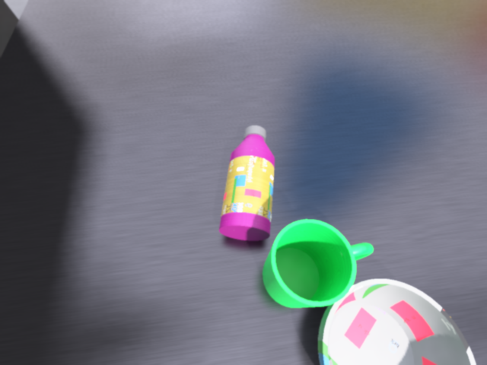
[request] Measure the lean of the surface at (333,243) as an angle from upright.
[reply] 0 deg
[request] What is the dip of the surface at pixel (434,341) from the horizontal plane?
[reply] 70 deg
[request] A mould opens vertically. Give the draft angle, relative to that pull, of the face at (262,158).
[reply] 65 deg
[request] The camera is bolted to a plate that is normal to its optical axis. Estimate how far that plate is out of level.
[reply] 27 deg
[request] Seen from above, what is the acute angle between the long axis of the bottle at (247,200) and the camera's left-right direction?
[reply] 84 deg
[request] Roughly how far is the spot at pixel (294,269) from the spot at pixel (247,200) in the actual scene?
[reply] 10.1 cm
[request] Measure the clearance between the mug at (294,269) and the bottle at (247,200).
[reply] 1.2 cm
